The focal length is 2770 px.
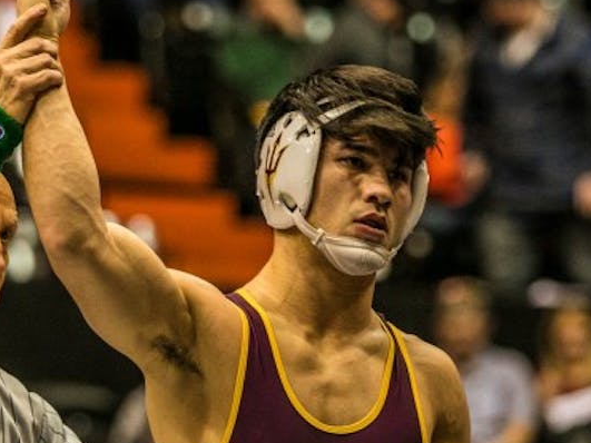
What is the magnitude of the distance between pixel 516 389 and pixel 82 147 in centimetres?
812

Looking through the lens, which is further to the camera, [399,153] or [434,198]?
[434,198]

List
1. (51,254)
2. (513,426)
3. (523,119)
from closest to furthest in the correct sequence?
(51,254)
(513,426)
(523,119)

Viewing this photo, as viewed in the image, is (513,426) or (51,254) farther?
(513,426)

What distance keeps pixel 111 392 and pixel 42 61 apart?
8.29m

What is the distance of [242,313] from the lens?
18.5 feet

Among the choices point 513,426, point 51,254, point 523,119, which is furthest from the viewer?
point 523,119

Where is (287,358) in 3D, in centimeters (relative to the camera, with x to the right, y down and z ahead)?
(-2, 28, 563)

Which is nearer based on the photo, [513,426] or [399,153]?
[399,153]

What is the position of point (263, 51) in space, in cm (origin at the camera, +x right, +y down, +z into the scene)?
(-18, -96, 1571)

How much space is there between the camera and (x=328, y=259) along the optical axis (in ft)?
18.6

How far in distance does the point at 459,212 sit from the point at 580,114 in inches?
47.1

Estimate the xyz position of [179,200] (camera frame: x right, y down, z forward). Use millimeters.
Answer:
(-652, -116, 15615)

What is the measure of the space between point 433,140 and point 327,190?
0.85 feet

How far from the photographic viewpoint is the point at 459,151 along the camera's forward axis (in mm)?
15431

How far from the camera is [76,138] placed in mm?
5425

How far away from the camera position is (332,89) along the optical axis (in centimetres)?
572

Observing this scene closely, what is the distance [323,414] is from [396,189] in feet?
1.59

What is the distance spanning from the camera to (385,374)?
5.77 metres

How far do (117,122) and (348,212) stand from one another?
1076cm

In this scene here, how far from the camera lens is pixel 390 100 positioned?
5.72 metres

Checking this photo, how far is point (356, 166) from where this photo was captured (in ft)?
18.5

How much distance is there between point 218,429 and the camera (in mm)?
5556
